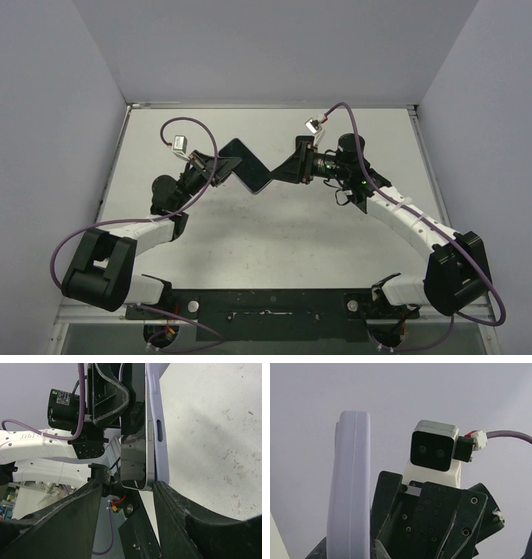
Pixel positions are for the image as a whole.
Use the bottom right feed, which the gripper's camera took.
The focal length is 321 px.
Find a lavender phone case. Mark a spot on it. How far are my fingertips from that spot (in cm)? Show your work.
Where the fingertips would meet: pixel (354, 544), depth ~ 14.9 cm
Lavender phone case: pixel (349, 490), depth ~ 9.8 cm
Ahead = object depth - fingertip depth = 9.8 - 14.9 = -5.1 cm
Right of the fingertips ~ 0.0 cm
Down from the fingertips ~ -2.3 cm
Straight-line distance = sqrt(ahead**2 + right**2 + down**2) = sqrt((-5.1)**2 + 0.0**2 + (-2.3)**2) = 5.6 cm
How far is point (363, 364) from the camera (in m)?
0.80
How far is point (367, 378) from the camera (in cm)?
80.3
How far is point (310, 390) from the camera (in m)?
0.81
